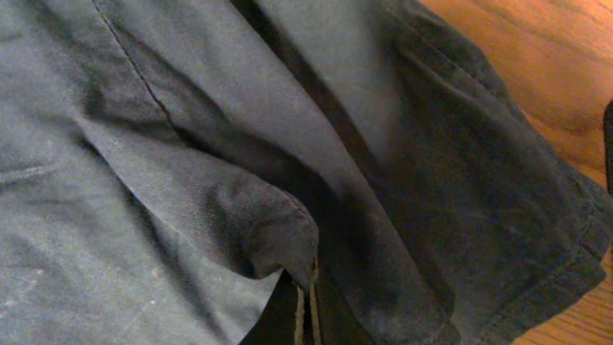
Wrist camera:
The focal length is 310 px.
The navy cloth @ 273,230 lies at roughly 0.12 m from the camera.
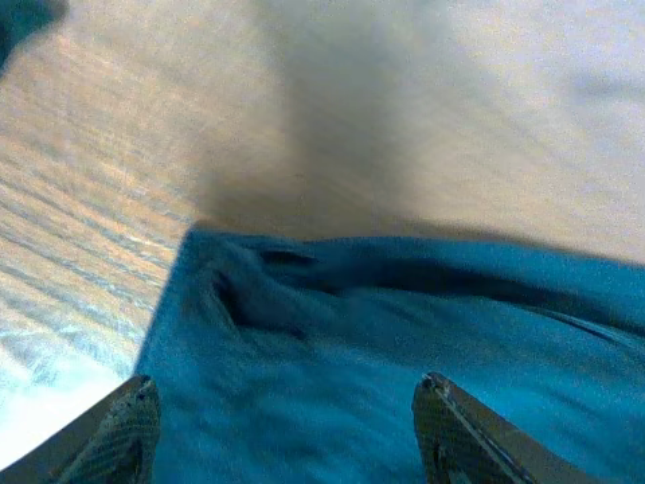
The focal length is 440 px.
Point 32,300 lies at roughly 0.17 m from the camera.
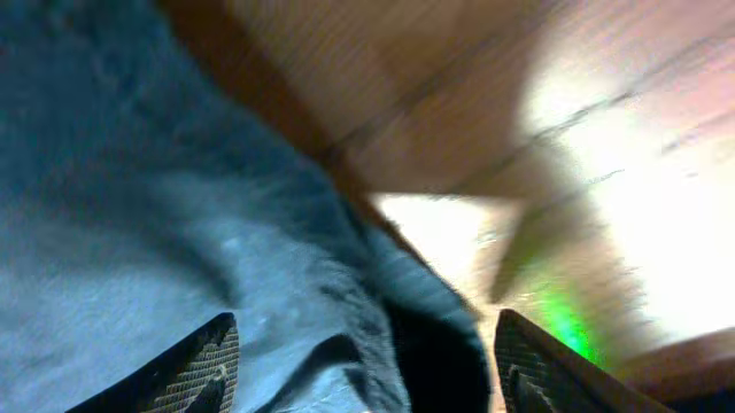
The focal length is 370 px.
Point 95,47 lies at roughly 0.06 m from the camera.
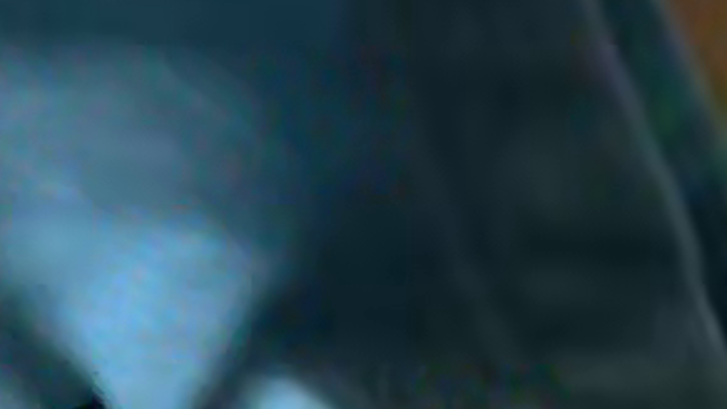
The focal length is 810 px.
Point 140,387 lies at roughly 0.09 m from the camera.
